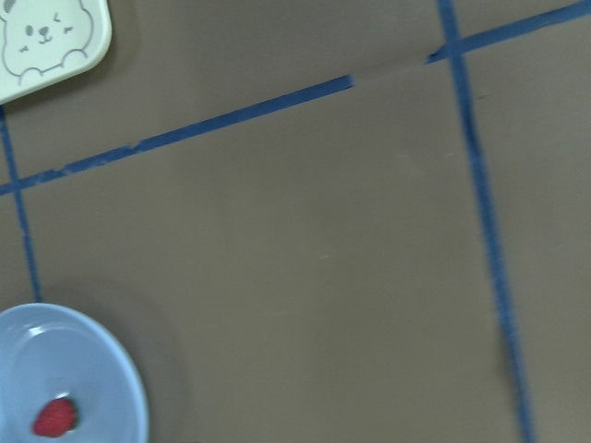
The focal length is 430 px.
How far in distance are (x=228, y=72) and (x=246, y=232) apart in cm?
12.9

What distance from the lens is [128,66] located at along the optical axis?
1.197 feet

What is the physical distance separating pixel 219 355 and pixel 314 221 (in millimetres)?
139

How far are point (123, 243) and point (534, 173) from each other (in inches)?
12.93

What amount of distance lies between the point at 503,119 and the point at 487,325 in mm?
142

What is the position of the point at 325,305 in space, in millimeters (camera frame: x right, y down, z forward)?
(22, 66, 330)

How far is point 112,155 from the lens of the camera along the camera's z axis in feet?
1.23

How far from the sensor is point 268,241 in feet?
1.11

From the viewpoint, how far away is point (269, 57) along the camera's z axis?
1.086ft

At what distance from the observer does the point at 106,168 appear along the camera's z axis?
0.38 m

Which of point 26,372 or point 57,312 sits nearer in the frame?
point 57,312

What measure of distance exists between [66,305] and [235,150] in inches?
8.60

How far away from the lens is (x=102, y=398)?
1.262 feet

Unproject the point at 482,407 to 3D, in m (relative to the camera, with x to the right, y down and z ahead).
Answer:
(0.131, 0.133, 0.301)

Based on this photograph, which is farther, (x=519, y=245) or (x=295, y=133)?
(x=295, y=133)

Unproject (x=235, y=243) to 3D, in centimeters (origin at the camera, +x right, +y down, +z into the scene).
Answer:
(-5.0, 1.9, 34.8)

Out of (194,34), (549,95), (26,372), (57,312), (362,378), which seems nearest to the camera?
(549,95)

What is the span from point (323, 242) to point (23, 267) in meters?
0.29

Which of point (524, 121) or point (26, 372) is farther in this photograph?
point (26, 372)

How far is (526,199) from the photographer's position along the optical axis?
28.7 centimetres

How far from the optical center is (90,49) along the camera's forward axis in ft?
1.21

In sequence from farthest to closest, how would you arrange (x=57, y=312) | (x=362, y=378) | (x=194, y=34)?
(x=57, y=312), (x=194, y=34), (x=362, y=378)

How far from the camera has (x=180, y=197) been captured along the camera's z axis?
35.9 cm
